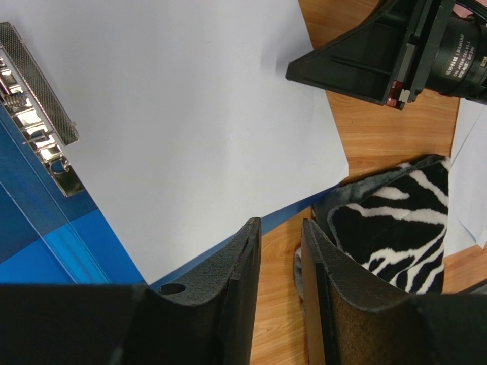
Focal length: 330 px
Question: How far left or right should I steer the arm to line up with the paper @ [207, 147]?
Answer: left: 2.5 inches

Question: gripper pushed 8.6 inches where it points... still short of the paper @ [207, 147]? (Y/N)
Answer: N

